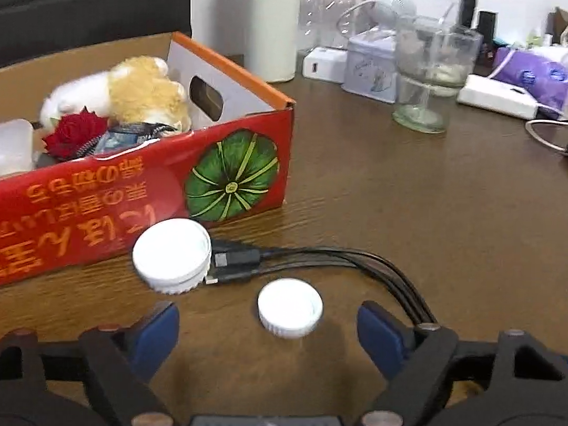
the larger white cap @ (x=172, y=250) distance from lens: 191 mm
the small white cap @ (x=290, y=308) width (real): 31 mm
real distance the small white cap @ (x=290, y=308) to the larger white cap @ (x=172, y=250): 64 mm
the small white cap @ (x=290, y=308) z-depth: 177 mm
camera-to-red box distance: 159 mm
